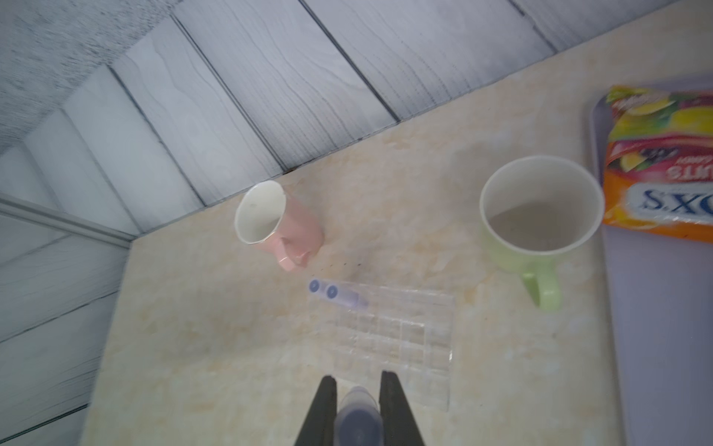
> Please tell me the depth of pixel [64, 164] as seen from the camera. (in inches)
18in.
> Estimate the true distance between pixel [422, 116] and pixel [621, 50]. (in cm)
24cm.
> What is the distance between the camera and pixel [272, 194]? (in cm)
35cm.
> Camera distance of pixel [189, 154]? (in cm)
46cm.
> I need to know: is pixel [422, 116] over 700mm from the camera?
No.
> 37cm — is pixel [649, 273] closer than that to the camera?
Yes.
